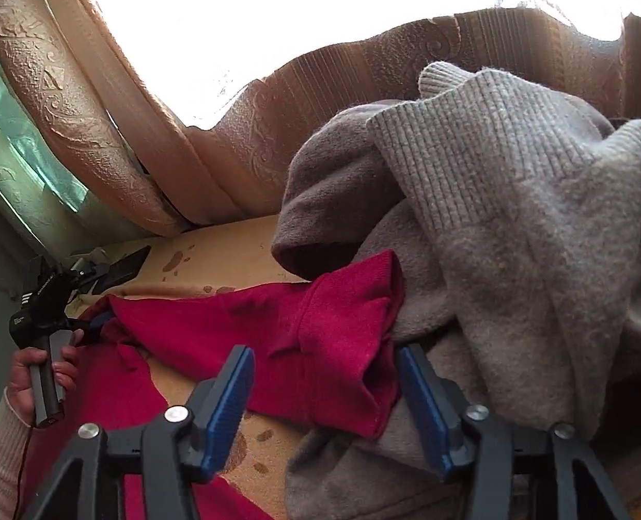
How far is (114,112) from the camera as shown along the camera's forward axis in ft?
0.936

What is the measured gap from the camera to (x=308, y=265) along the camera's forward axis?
186mm

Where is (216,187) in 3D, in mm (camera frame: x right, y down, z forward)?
(-135, -95, 390)

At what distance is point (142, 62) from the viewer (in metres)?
0.243

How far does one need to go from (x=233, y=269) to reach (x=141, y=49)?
26.8 cm

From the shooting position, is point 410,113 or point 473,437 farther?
point 410,113

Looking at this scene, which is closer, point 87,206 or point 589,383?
point 589,383

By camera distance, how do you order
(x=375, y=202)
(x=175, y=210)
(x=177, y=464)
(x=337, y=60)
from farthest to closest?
(x=175, y=210) > (x=337, y=60) > (x=375, y=202) > (x=177, y=464)

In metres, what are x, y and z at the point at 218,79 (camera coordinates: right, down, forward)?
(-0.099, -0.175, 0.261)

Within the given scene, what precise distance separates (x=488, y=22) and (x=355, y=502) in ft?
1.043

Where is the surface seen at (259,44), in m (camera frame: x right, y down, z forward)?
(-0.054, -0.190, 0.229)

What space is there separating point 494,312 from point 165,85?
1.137 ft

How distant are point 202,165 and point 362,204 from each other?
10.68 inches

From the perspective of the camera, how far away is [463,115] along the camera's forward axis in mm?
105

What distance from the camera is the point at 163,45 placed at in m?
0.230

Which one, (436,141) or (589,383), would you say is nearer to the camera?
(589,383)

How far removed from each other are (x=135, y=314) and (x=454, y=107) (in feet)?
1.251

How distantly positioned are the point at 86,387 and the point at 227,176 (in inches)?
13.09

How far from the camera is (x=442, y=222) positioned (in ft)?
0.353

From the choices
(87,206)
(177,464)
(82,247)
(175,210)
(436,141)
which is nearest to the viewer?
(177,464)

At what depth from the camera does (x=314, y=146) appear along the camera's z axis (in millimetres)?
172

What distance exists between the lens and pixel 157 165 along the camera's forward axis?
1.182 ft

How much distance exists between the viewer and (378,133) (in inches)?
5.14
